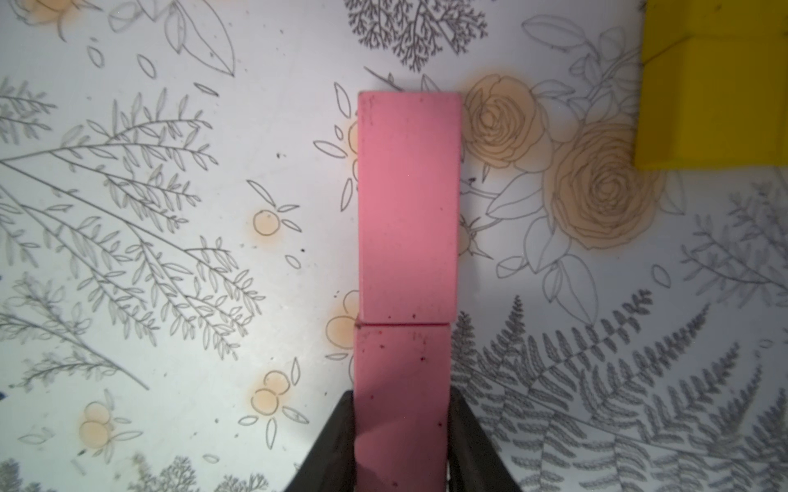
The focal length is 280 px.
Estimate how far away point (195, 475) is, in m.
0.101
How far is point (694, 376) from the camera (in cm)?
10.0
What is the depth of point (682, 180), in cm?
9.4
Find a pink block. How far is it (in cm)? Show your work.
Location: (406, 303)
Endpoints: (358, 208), (458, 209)
Size in pixels = √((458 - 358)² + (209 - 208)²) = 100 px
Actual size ≈ 2.8 cm
Distance = focal length × actual size / size in pixels = 280 × 2.8 / 100 = 7.8 cm
